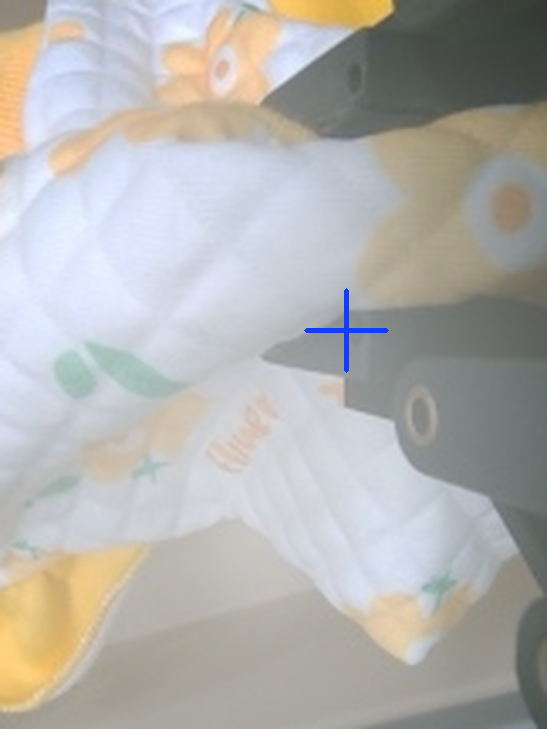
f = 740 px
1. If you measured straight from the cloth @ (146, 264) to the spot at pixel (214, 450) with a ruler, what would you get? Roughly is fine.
approx. 6 centimeters
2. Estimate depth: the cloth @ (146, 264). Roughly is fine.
approx. 7 centimeters
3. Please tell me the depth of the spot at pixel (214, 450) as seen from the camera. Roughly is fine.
approx. 13 centimeters
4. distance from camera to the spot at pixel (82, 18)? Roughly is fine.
approx. 13 centimeters
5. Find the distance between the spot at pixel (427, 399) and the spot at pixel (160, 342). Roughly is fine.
approx. 3 centimeters
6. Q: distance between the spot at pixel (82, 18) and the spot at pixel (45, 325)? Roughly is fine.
approx. 8 centimeters
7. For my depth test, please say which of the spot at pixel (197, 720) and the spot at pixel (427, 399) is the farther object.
the spot at pixel (197, 720)
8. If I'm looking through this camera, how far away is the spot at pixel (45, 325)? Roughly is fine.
approx. 8 centimeters
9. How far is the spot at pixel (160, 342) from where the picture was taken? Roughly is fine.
approx. 8 centimeters
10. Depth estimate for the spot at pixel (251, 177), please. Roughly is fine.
approx. 7 centimeters
